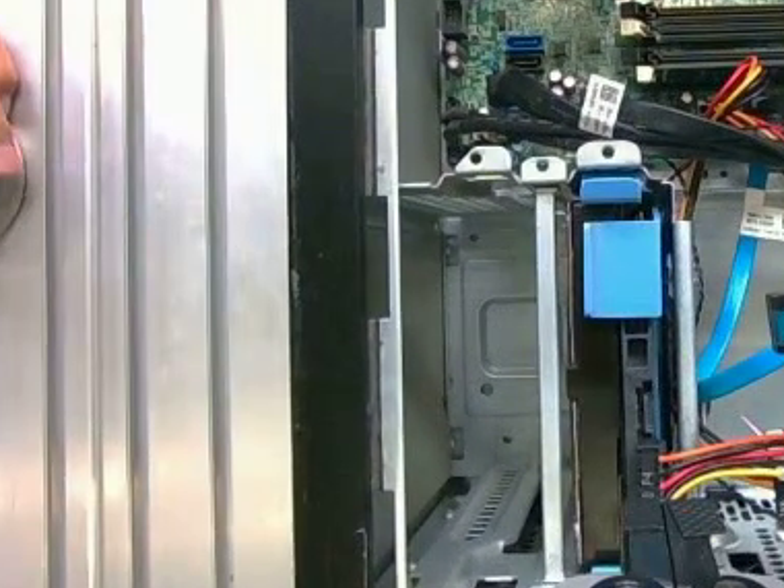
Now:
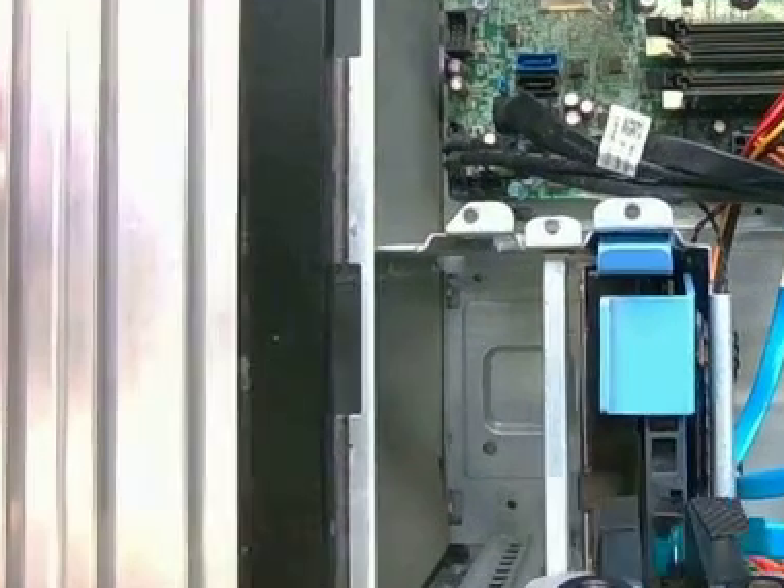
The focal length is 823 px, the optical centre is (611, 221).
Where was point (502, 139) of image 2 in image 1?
[495, 110]
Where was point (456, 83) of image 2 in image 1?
[453, 62]
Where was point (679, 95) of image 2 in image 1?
[651, 70]
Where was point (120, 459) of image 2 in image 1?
[151, 408]
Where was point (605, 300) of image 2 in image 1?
[587, 225]
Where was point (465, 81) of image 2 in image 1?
[460, 61]
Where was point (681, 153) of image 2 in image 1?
[651, 115]
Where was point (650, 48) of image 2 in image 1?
[625, 29]
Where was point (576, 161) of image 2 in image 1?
[561, 125]
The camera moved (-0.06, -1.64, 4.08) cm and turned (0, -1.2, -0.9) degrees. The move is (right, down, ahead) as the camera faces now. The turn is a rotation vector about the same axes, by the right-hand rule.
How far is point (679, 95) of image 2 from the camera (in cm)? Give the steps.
In image 1: (651, 70)
Lens distortion: small
Corrected for the turn = (651, 70) rotated by (0, 1.2, 0.9) degrees = (671, 71)
Parallax in y = 71 - 95 = -24 px
Pixels from centre = 71 - 221 = -150 px
Depth = (focal length · move down - pixels from centre · move ahead) / parallax = (823 · (-1.64) - (-150) · 4.08) / (-24) = (-1349.72 - (-612)) / (-24) = -737.72 / (-24) = 30.7 cm
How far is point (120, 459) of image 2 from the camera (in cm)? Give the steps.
In image 1: (151, 408)
Lens distortion: small
Corrected for the turn = (151, 408) rotated by (0, 1.2, 0.9) degrees = (171, 399)
Parallax in y = 399 - 459 = -60 px
Pixels from centre = 399 - 221 = 178 px
Depth = (focal length · move down - pixels from centre · move ahead) / parallax = (823 · (-1.64) - 178 · 4.08) / (-60) = (-1349.72 - 726.24) / (-60) = -2075.96 / (-60) = 34.6 cm
